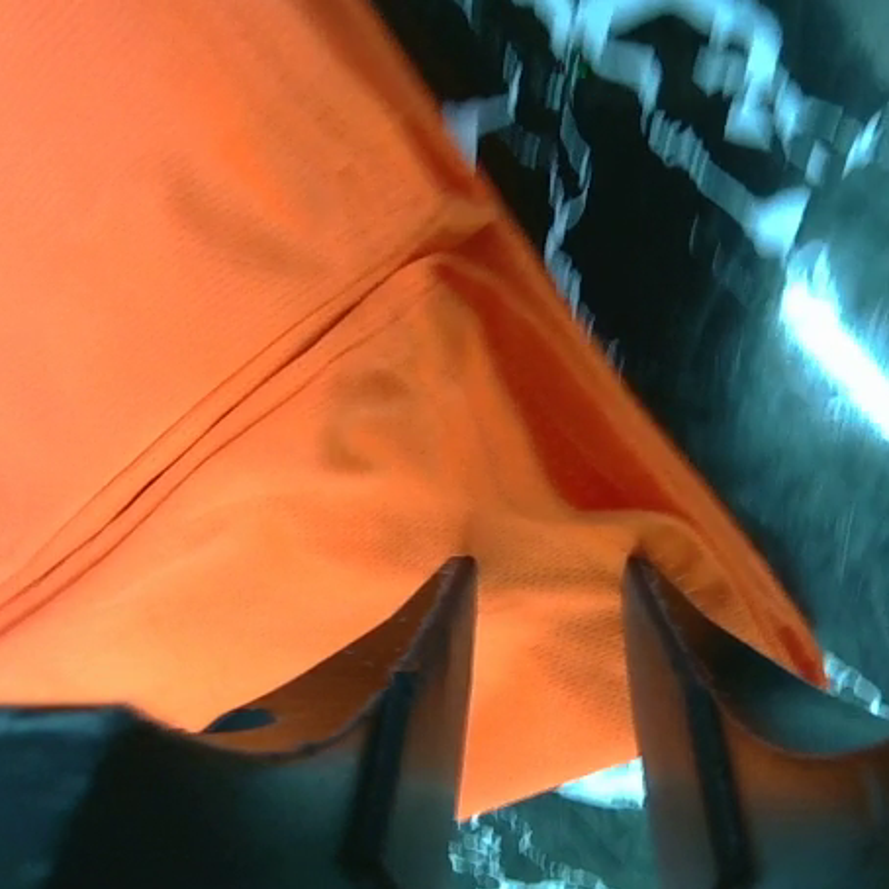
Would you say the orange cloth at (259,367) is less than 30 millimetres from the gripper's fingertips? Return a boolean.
False
